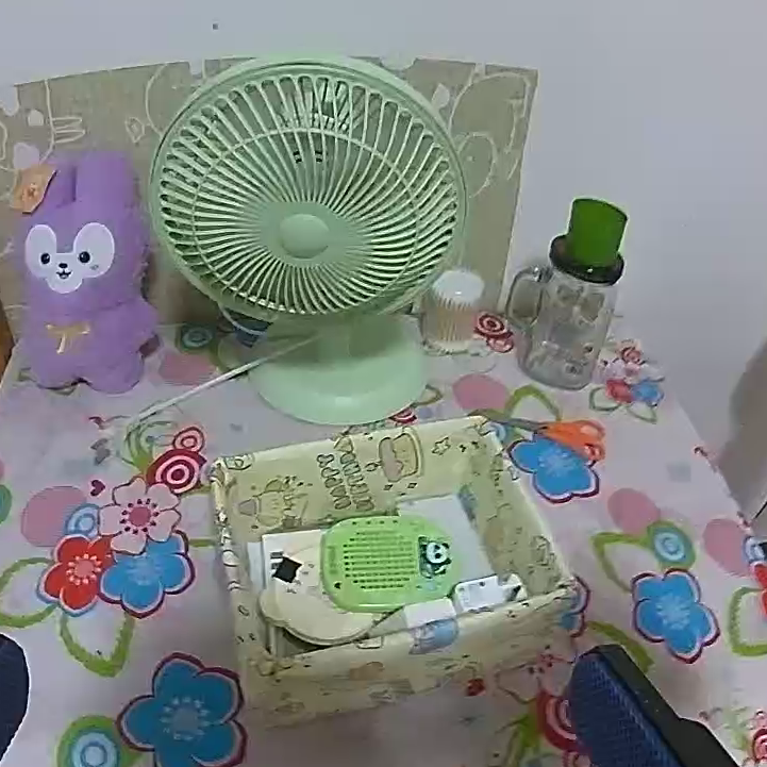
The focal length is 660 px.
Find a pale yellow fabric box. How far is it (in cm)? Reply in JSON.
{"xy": [353, 473], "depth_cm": 45.3}
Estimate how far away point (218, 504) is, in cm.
39.8
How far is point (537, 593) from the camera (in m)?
0.385
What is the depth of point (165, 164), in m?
0.399
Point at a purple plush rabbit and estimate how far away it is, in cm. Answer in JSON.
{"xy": [82, 244], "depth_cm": 54.7}
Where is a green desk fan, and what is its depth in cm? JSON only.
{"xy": [306, 186], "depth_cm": 37.8}
